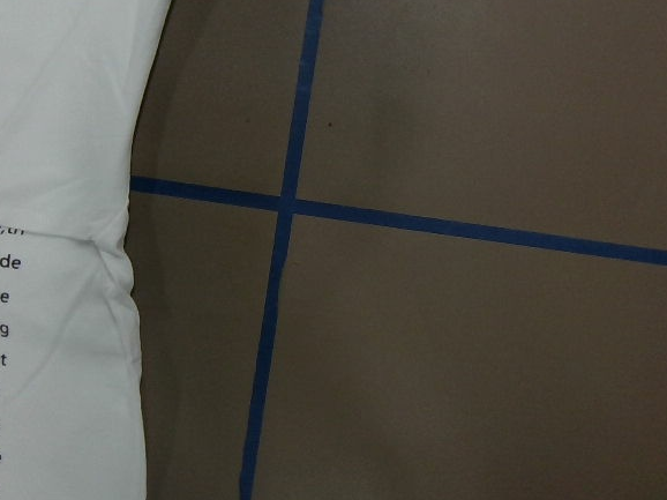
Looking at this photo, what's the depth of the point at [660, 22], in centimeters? 35.5cm
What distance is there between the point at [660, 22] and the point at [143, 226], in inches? 14.6in
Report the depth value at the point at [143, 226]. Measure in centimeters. 35.3cm
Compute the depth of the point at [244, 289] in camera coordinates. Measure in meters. 0.358m
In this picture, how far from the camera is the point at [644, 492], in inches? 14.8in
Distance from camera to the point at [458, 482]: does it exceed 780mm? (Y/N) N
